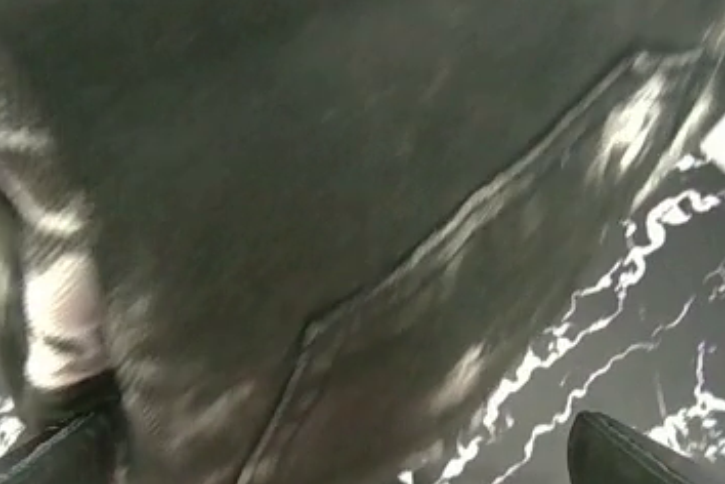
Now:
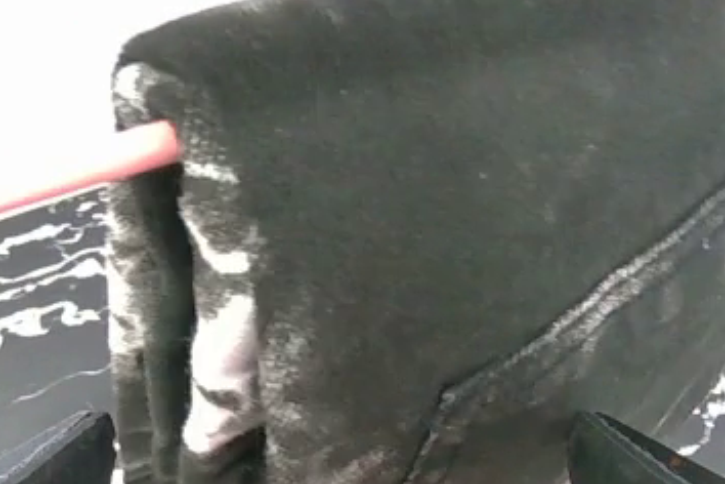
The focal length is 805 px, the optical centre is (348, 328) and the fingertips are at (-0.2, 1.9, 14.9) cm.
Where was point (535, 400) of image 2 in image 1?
[403, 323]
